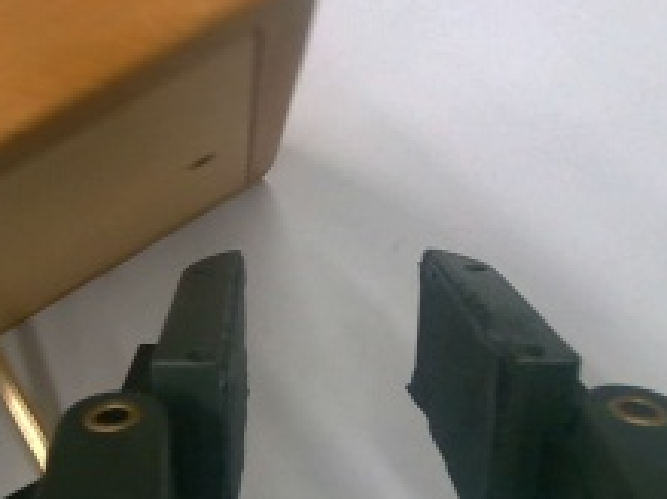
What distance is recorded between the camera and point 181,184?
0.140 metres

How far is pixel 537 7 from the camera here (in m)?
0.218

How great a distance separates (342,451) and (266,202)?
74 millimetres

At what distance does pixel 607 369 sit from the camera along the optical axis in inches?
6.57

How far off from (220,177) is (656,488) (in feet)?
0.387

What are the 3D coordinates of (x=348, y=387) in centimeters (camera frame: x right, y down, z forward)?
(0.3, 3.5, 17.0)

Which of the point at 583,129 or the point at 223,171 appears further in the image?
the point at 583,129

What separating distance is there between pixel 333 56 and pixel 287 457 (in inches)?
4.97

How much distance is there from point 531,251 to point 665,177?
4.3 cm

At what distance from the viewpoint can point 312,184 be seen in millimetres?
196

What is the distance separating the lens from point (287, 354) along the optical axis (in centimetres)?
17.5

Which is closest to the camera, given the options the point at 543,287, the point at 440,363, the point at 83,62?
the point at 83,62

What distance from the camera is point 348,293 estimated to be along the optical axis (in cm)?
18.1

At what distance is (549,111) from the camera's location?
20.0 cm

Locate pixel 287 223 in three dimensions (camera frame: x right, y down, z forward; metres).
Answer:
(-0.014, -0.007, 0.191)

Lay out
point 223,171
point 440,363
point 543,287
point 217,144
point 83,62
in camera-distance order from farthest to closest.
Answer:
1. point 543,287
2. point 223,171
3. point 217,144
4. point 440,363
5. point 83,62

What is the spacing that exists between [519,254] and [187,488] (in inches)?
5.09

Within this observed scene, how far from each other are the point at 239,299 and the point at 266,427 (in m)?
0.082

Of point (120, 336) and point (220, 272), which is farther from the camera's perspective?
point (120, 336)

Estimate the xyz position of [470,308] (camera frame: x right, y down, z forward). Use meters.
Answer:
(0.017, 0.008, 0.086)

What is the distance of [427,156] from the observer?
0.197m

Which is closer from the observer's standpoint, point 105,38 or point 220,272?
point 105,38

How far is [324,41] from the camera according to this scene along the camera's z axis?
0.219 m
